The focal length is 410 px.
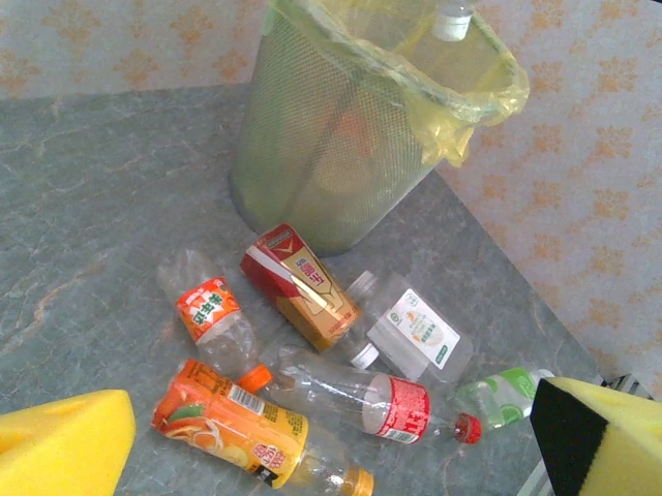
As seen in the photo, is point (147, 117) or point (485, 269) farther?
point (485, 269)

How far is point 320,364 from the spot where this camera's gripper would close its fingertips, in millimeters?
317

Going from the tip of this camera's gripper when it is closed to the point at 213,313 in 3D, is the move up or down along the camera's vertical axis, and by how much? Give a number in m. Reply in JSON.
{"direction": "down", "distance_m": 0.026}

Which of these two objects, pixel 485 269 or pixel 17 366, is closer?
pixel 17 366

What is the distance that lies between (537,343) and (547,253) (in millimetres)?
179

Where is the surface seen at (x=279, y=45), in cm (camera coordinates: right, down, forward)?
(-4.0, -17.4, 34.7)

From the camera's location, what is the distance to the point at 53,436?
72 millimetres

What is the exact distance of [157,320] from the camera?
41.3cm

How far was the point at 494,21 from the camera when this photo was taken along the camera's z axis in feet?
2.181

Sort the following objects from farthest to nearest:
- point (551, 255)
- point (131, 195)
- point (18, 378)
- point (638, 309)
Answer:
point (551, 255) > point (638, 309) > point (131, 195) > point (18, 378)

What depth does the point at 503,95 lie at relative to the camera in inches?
13.67

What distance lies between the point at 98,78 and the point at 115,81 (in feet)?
0.069

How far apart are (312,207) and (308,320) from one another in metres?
0.124

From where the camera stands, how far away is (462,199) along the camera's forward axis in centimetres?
81.0

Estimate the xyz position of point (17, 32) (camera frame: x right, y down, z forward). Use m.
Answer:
(-0.331, -0.232, 0.433)

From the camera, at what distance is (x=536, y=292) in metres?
0.693

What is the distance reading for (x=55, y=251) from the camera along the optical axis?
40.8 centimetres

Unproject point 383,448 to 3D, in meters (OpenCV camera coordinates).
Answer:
(0.062, 0.216, 0.436)

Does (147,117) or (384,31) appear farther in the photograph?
(147,117)

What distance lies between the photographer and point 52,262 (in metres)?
0.401

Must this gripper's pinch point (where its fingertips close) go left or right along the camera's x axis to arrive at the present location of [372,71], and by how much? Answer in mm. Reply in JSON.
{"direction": "right", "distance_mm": 33}

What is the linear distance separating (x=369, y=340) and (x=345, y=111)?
0.257m

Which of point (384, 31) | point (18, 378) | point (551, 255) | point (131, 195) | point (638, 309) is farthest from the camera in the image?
point (551, 255)

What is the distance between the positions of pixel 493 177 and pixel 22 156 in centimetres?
71.5

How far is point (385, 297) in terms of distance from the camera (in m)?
0.483

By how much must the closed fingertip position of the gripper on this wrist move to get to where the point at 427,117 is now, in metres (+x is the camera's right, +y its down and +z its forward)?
(0.078, -0.138, 0.224)

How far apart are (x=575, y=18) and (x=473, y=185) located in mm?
302
